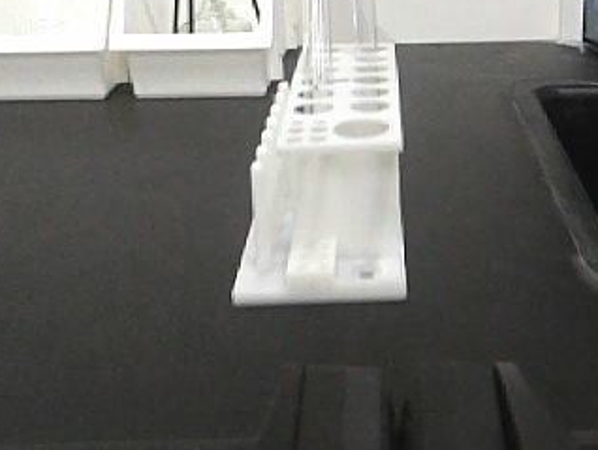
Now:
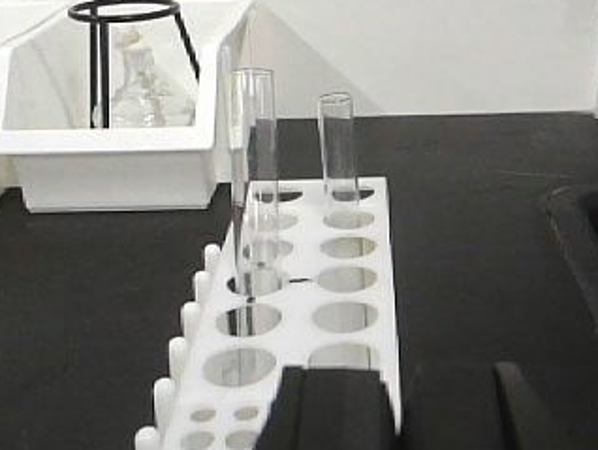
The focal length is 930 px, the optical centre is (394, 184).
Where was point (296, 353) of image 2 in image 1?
[343, 102]
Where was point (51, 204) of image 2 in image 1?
[154, 92]
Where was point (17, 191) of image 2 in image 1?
[127, 84]
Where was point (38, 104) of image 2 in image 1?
[140, 22]
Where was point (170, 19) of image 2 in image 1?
out of view
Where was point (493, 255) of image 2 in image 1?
[469, 118]
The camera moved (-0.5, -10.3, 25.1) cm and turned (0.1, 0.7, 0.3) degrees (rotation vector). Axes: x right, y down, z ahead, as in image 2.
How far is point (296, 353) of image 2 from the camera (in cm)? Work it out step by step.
In image 1: (343, 102)
Lens distortion: small
Without the rotation = (343, 102) rotated by (-0.1, -0.7, -0.3) degrees = (331, 104)
Parallax in y = 104 − 353 = -249 px
Pixels from centre = 104 − 184 = -80 px
Depth = (focal length × move down − pixels from centre × move ahead) ÷ parallax = (930 × (-10.3) − (-80) × 25.1) ÷ (-249) = (-9579 − (-2008)) ÷ (-249) = -7571 ÷ (-249) = 30.4 cm
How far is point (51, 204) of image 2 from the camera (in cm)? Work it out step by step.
In image 1: (154, 92)
Lens distortion: small
Without the rotation = (154, 92) rotated by (-0.1, -0.7, -0.3) degrees = (141, 95)
Parallax in y = 95 − 204 = -109 px
Pixels from centre = 95 − 184 = -89 px
Depth = (focal length × move down − pixels from centre × move ahead) ÷ parallax = (930 × (-10.3) − (-89) × 25.1) ÷ (-109) = (-9579 − (-2233.9)) ÷ (-109) = -7345.1 ÷ (-109) = 67.4 cm
